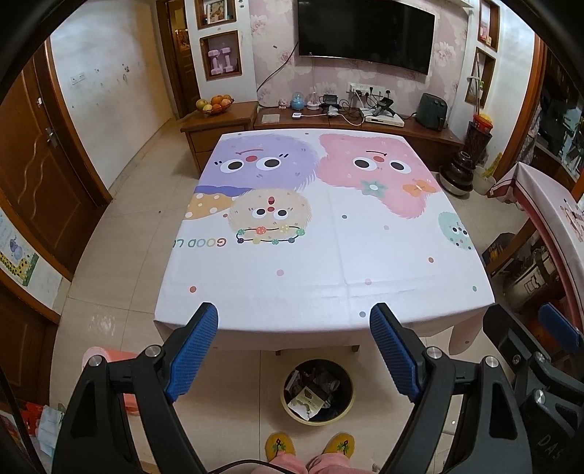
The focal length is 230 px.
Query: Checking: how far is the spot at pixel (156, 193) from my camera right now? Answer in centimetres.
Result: 157 centimetres.
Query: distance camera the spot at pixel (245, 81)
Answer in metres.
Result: 1.34 metres.
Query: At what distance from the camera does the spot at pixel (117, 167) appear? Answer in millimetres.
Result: 1670 millimetres.
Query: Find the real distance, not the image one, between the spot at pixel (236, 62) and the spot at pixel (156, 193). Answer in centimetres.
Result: 122 centimetres.
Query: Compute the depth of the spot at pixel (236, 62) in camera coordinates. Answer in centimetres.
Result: 122 centimetres.
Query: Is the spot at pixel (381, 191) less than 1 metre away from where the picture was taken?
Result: Yes.
